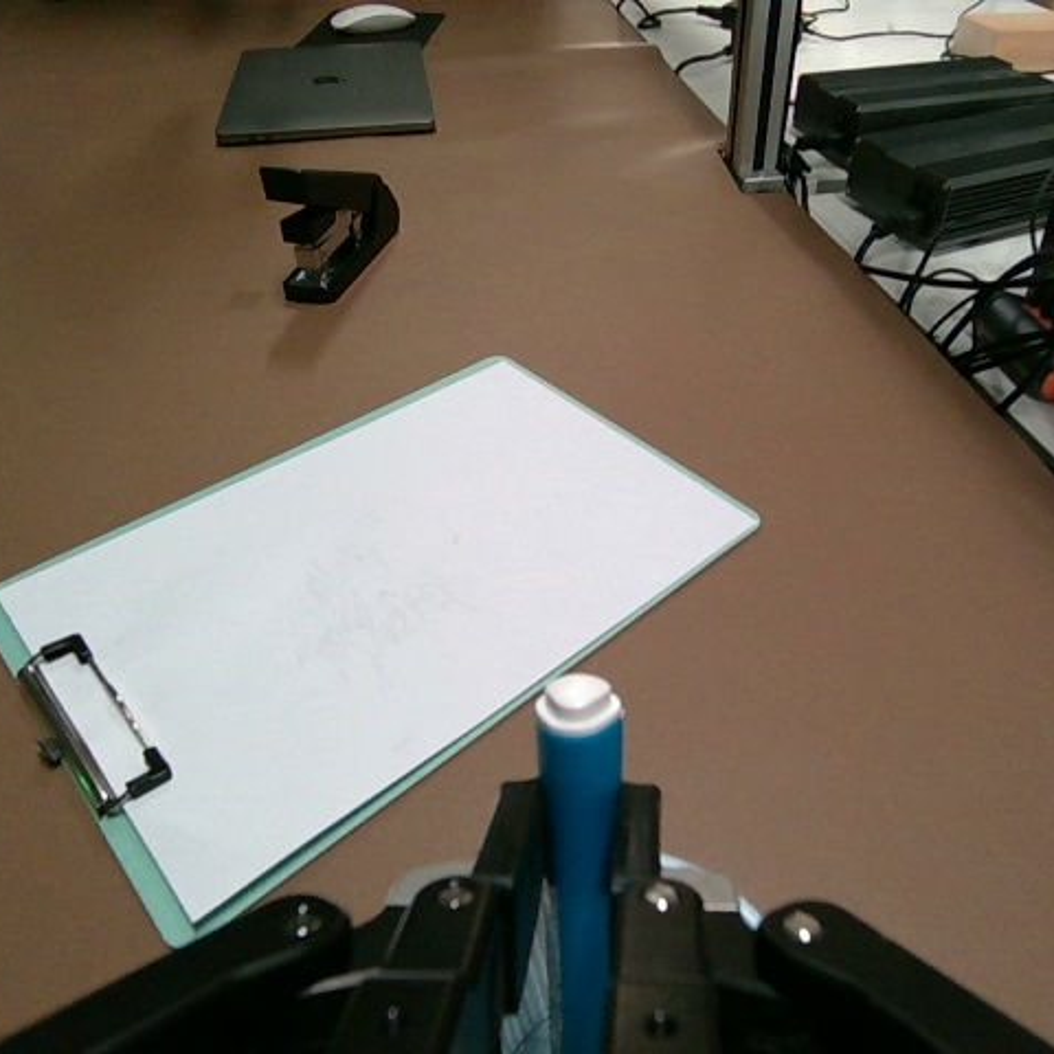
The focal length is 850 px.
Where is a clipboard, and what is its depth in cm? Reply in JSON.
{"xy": [275, 648], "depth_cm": 36.9}
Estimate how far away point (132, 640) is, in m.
0.37
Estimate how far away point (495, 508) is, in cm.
44.1
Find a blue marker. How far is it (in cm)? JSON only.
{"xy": [578, 708], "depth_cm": 14.7}
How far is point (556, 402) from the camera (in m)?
0.51
